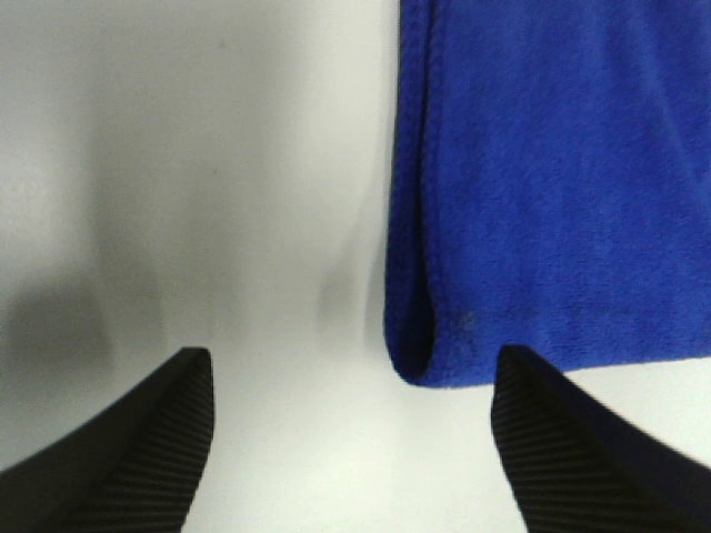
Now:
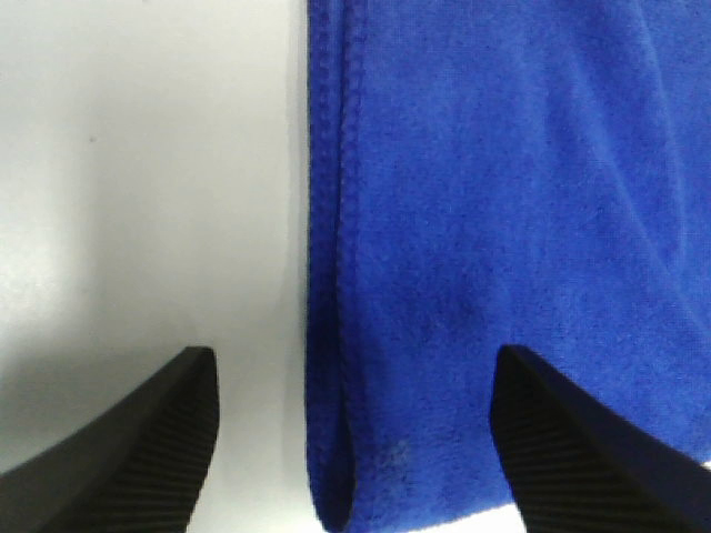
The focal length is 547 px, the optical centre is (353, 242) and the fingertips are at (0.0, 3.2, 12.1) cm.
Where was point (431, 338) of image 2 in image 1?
[493, 232]
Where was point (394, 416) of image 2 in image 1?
[464, 293]
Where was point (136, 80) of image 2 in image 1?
out of view
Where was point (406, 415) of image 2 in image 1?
[472, 293]
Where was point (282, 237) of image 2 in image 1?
[374, 138]
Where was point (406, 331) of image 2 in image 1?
[473, 225]
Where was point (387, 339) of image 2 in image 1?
[458, 230]
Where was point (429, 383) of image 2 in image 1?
[490, 270]
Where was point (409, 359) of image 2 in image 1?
[475, 249]
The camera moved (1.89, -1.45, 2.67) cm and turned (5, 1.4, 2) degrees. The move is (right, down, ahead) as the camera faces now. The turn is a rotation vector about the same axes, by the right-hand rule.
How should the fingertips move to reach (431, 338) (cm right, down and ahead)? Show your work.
In image 1: (493, 232)
Lens distortion: small
With the camera's turn undone = (493, 232) rotated by (-5, -1.4, -2) degrees = (479, 275)
Disparity in y = 275 − 338 = -63 px
Pixels from centre = 275 − 242 = 33 px
Depth = (focal length × move down − pixels from centre × move ahead) ÷ disparity = (547 × (-1.45) − 33 × 2.67) ÷ (-63) = (-793.15 − 88.11) ÷ (-63) = -881.26 ÷ (-63) = 14.0 cm
Right of the camera = (x − centre x) × depth ÷ focal length = (431 − 353) × 14.0 ÷ 547 = 2.0 cm
Down from the camera = (y − centre y) × depth ÷ focal length = (338 − 242) × 14.0 ÷ 547 = 2.5 cm
Offset = (right, down, depth) − fingertips = (2.0, 2.5, 14.0) − (0.0, 3.2, 12.1) = (2.0, -0.7, 1.9) cm
Between the fingers? no
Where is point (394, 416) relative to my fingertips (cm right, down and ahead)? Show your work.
In image 1: (464, 293)
Lens distortion: small
With the camera's turn undone = (464, 293) rotated by (-5, -1.4, -2) degrees = (454, 338)
Disparity in y = 338 − 416 = -78 px
Pixels from centre = 338 − 242 = 96 px
Depth = (focal length × move down − pixels from centre × move ahead) ÷ disparity = (547 × (-1.45) − 96 × 2.67) ÷ (-78) = (-793.15 − 256.32) ÷ (-78) = -1049.47 ÷ (-78) = 13.5 cm
Right of the camera = (x − centre x) × depth ÷ focal length = (394 − 353) × 13.5 ÷ 547 = 1.0 cm
Down from the camera = (y − centre y) × depth ÷ focal length = (416 − 242) × 13.5 ÷ 547 = 4.3 cm
Offset = (right, down, depth) − fingertips = (1.0, 4.3, 13.5) − (0.0, 3.2, 12.1) = (1.0, 1.1, 1.4) cm
Between the fingers? maybe
